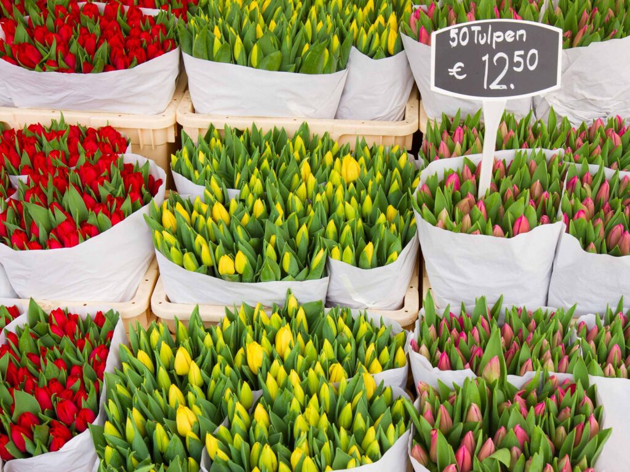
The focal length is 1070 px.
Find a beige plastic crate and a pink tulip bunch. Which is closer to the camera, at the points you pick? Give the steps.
Beige plastic crate: at (219, 312), depth: about 170.2 cm
Pink tulip bunch: at (497, 338), depth: about 152.1 cm
Compare the depths: 152.1 < 170.2
Closer to the camera: pink tulip bunch
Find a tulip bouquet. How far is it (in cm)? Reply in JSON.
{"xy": [311, 343], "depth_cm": 155.4}
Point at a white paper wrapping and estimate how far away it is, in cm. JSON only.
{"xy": [232, 290], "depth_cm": 167.8}
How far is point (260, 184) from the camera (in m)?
1.785
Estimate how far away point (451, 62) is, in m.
1.608
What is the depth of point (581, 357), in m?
1.484
